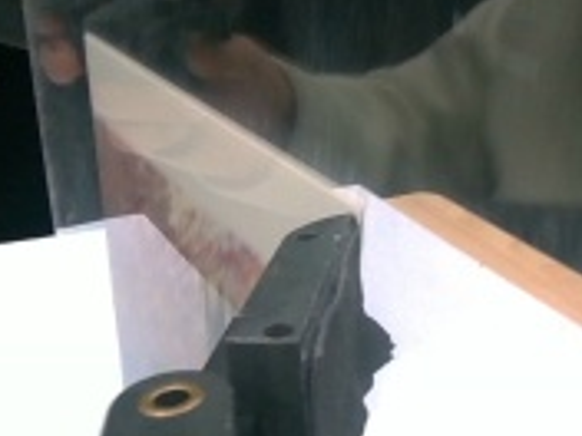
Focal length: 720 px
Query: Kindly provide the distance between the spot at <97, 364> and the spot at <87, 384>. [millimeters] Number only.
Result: 19
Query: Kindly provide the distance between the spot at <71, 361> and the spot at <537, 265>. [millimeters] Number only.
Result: 431
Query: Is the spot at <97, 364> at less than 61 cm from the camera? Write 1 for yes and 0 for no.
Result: 1
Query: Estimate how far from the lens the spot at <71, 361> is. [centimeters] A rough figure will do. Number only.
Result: 47
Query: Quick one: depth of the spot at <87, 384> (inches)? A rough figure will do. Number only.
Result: 18
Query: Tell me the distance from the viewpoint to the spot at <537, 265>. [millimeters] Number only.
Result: 75
